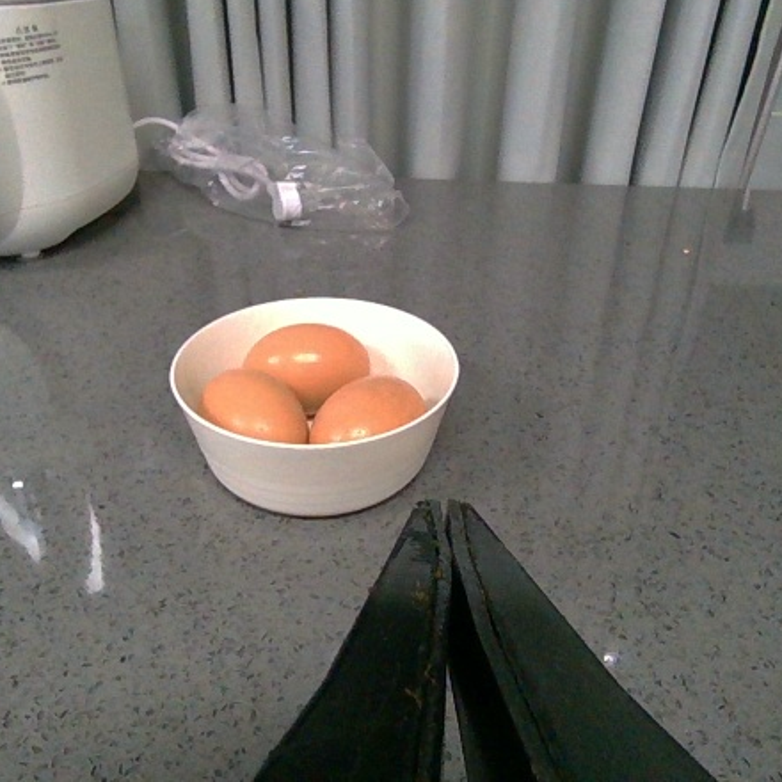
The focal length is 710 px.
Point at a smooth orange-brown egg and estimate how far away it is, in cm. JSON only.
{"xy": [374, 404], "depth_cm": 27.5}
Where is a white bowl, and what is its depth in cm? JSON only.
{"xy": [354, 475], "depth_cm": 26.3}
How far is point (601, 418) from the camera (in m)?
0.35
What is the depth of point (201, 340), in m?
0.32
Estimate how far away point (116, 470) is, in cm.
31.0
